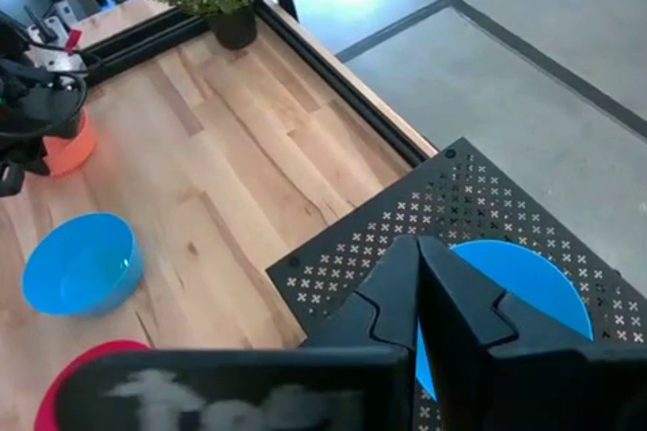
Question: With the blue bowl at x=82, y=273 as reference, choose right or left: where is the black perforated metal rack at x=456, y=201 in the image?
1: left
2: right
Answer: 2

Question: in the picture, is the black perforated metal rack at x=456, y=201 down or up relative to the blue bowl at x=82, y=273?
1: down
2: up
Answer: 2

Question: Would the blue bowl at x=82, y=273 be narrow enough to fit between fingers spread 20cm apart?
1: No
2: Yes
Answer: 2

